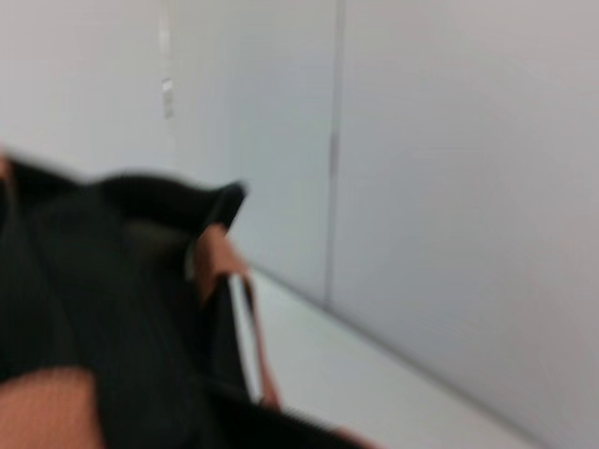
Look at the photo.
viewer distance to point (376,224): 24.1 in.
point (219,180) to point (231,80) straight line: 6.0 in.
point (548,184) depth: 17.9 in.
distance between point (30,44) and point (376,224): 21.3 in.
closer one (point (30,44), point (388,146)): Point (388,146).
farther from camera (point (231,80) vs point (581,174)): Point (231,80).
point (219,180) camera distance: 33.4 in.
